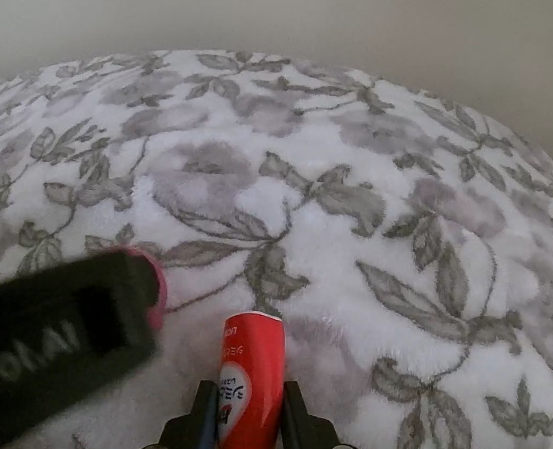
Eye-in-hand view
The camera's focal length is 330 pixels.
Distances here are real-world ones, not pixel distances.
The direct distance between the point at (127, 241) and the point at (382, 87) works out to 0.247 metres.
The z-distance from the camera to the point at (166, 317) is 0.133 metres.
From where the picture was taken, the point at (392, 237) is about 0.159 metres away.
The scene depth at the point at (127, 241) is 0.158 metres.
The z-distance from the camera to the point at (48, 137) is 0.231 metres.
